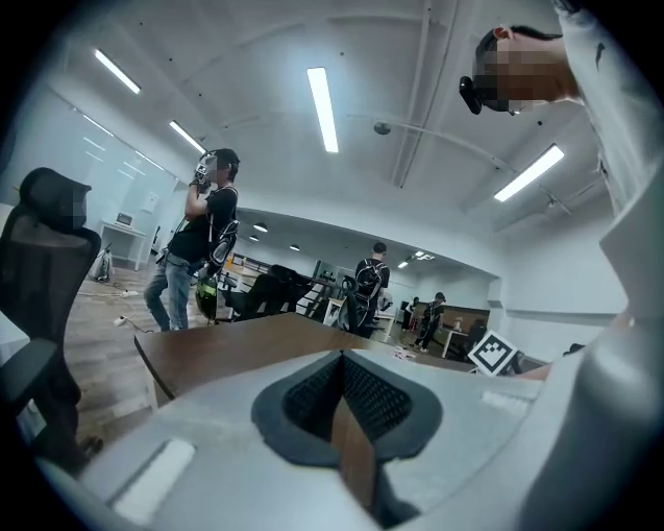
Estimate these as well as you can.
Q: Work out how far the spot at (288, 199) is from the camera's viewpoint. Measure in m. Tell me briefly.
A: Looks like 3.29 m.
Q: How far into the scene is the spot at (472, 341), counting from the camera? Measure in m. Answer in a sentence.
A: It's 2.35 m away.
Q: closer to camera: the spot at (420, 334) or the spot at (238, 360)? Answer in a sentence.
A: The spot at (238, 360) is closest.
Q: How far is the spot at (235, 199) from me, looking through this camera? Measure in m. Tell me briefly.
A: 0.90 m from the camera.
